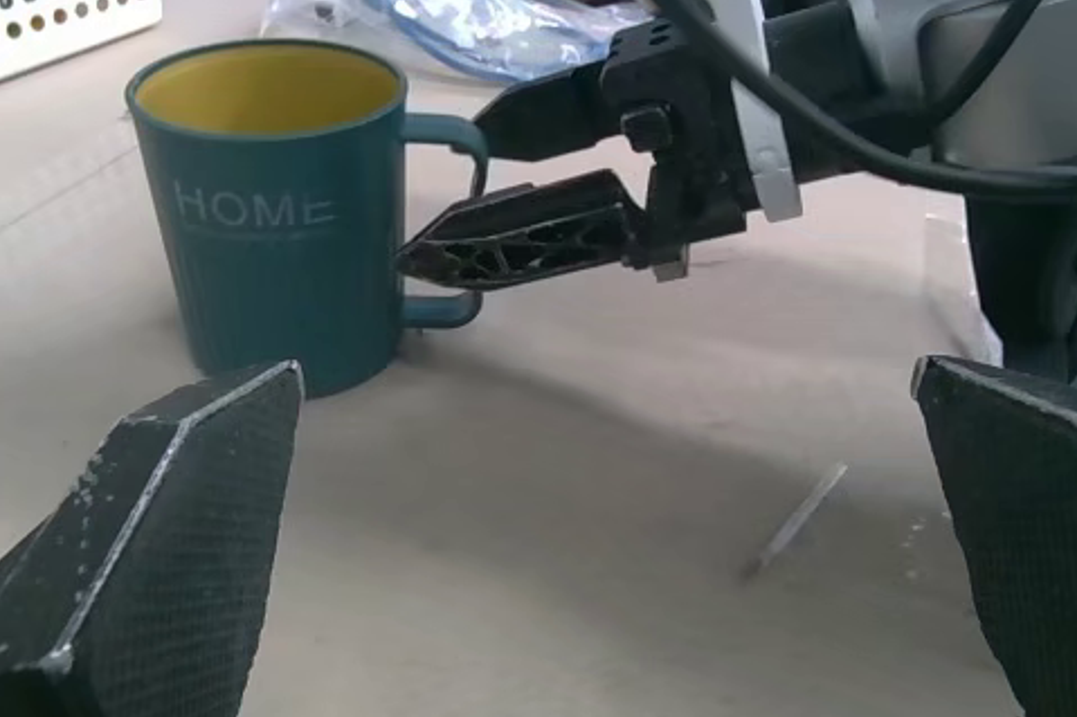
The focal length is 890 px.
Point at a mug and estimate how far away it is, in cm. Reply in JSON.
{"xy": [302, 252], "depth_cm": 25.8}
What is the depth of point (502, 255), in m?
0.266
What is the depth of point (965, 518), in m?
0.092
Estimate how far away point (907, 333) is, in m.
0.322
